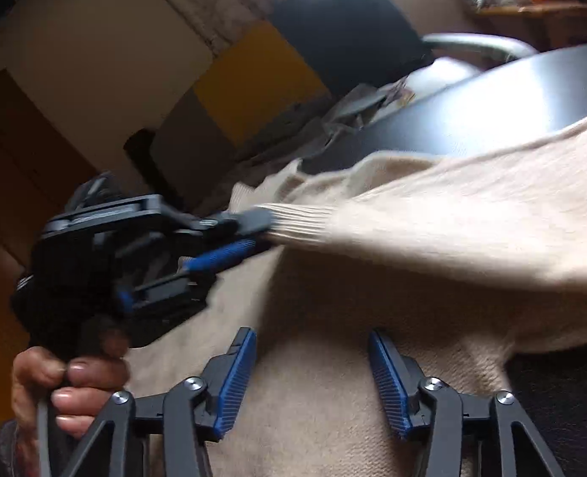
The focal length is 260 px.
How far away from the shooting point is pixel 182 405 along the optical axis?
0.198 ft

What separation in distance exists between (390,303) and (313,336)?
49mm

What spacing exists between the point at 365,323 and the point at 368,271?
27 mm

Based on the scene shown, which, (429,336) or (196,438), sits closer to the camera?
(196,438)

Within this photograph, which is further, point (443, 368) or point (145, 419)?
point (443, 368)

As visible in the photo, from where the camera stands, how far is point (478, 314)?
0.281 ft

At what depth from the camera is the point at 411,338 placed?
4.05 inches

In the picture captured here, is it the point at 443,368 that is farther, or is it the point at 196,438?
the point at 443,368

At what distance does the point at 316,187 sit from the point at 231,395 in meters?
0.202

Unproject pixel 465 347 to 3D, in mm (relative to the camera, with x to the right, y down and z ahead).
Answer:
(69, 43, 82)

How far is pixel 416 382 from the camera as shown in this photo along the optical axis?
0.068 m

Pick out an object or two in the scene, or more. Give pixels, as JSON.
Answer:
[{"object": "dark chair", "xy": [354, 34]}, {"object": "black table", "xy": [502, 106]}, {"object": "beige knit sweater", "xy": [332, 411]}, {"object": "cuff", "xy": [299, 221]}]

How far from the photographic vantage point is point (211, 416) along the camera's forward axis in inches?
2.44

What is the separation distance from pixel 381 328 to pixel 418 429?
0.211 feet

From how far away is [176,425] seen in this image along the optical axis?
0.052m

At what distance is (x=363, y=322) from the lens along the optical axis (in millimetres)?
125

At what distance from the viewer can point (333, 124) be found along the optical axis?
0.638m

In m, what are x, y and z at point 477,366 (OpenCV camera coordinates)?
(0.070, 0.048, 0.073)
